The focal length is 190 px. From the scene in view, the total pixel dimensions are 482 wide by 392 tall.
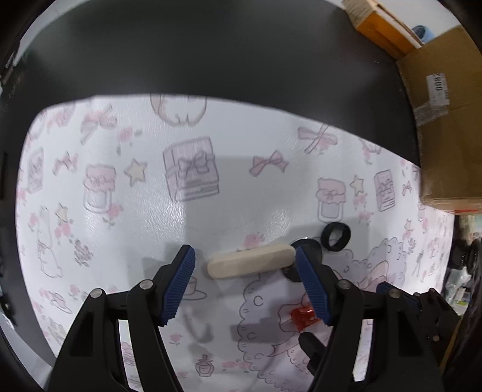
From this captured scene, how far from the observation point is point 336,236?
12.9cm

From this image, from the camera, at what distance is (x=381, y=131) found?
14.7 centimetres

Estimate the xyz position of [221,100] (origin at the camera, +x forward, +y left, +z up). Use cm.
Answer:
(12.1, 1.7, 7.2)

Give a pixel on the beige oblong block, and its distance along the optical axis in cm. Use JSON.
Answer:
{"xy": [251, 264], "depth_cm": 11.4}

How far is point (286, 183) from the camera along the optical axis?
126 millimetres

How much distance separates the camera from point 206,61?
120 millimetres

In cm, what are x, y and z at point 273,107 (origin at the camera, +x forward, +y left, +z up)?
(12.7, -2.1, 7.0)

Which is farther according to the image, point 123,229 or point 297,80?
point 297,80

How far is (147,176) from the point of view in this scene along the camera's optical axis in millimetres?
111

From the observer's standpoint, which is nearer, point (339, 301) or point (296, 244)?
point (339, 301)

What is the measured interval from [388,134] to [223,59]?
0.183 m

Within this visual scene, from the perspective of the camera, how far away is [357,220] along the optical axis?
0.136m

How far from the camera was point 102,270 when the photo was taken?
101 mm

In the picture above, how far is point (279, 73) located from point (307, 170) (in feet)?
0.290

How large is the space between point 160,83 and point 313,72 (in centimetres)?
13.6

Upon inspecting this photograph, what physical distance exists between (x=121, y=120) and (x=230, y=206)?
0.106 metres

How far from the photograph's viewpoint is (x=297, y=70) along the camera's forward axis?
0.133 meters

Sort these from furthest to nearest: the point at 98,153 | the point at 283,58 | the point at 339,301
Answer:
the point at 283,58, the point at 98,153, the point at 339,301
